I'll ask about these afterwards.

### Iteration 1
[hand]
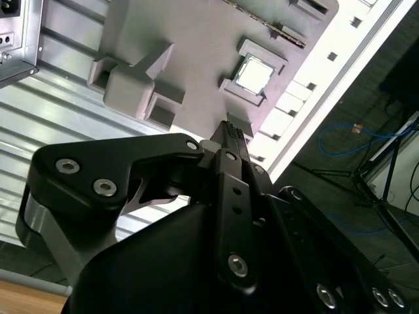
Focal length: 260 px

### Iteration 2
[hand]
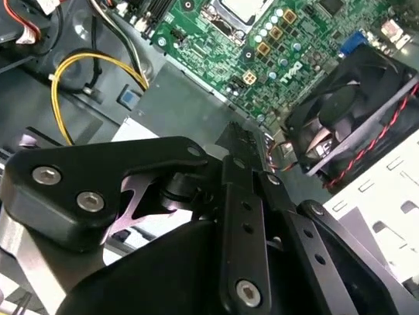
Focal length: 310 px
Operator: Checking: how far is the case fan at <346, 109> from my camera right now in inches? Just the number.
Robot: 8.6
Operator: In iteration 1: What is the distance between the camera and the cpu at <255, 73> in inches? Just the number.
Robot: 11.5
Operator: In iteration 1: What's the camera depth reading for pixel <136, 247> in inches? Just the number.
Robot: 2.5
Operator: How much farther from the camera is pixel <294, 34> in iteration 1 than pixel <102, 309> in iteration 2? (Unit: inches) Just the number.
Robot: 8.1
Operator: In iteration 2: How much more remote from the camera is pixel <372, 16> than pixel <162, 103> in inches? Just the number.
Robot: 1.7
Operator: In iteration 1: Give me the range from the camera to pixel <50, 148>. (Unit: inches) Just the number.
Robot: 3.0
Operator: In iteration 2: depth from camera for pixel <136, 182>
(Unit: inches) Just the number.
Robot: 3.8
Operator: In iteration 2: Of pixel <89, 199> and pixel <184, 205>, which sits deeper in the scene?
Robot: pixel <184, 205>
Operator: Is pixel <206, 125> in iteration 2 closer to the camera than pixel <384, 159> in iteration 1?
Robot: yep
